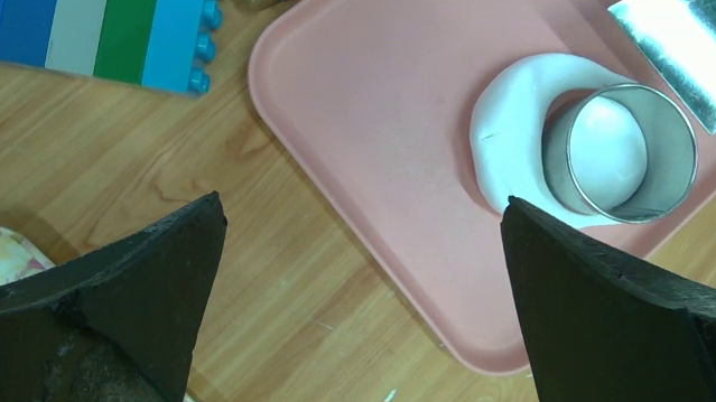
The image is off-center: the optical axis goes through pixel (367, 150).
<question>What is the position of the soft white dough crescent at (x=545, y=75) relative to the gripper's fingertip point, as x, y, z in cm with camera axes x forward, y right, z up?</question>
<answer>(10.6, 9.5, 5.7)</answer>
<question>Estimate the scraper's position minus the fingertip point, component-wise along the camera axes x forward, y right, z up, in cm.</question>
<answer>(9.2, 17.4, 8.2)</answer>
